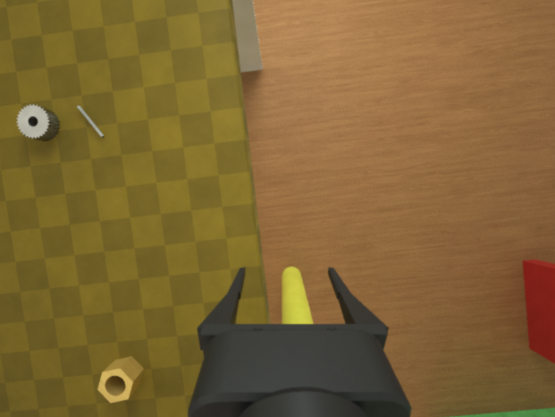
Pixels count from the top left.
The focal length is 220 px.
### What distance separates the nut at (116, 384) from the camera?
223 millimeters.

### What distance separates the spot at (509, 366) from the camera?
1016 millimeters.

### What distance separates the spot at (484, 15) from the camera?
974 millimeters.

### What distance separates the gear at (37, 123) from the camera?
213 millimeters.

